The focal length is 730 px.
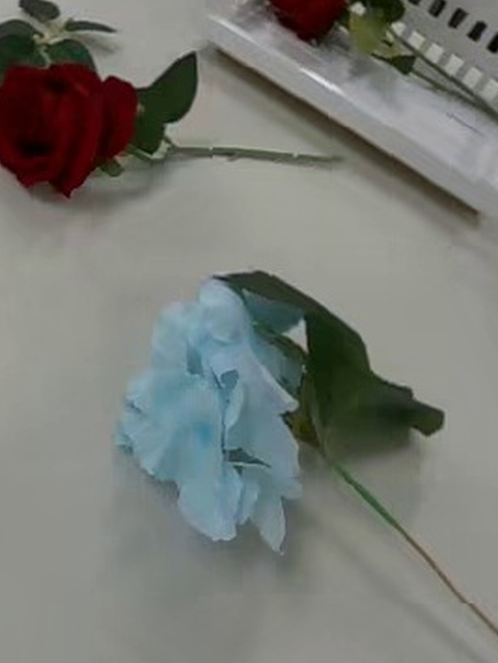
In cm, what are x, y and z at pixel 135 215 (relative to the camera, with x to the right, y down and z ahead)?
(-7.6, -7.8, 49.0)

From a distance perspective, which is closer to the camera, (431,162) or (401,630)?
(401,630)

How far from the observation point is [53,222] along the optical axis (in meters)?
0.452

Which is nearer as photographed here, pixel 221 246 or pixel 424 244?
pixel 221 246

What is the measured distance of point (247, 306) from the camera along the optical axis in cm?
35.2

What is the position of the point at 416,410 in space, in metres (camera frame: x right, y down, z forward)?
(0.097, 0.047, 0.437)

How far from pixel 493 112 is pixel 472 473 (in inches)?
20.59

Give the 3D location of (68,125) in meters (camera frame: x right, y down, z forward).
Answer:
(-0.107, -0.122, 0.431)

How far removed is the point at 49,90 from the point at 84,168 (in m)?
0.050

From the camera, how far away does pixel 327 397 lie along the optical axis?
0.387m

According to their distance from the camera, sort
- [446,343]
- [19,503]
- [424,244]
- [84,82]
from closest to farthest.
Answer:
[19,503] → [84,82] → [446,343] → [424,244]

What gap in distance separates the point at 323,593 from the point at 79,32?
19.54 inches

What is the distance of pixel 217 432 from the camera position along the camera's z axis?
1.052ft

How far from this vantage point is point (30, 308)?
39.9cm

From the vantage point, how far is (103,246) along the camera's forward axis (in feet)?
1.502

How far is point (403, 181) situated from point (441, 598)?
40.3 centimetres

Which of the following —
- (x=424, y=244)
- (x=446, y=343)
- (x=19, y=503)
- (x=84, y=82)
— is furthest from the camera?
(x=424, y=244)

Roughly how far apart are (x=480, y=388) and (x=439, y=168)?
226 mm

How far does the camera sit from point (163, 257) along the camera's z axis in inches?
18.62

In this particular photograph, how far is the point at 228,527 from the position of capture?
31.0 cm

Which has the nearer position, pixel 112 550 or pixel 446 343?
pixel 112 550

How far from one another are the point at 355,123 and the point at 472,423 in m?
0.299

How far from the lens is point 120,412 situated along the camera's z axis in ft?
1.240
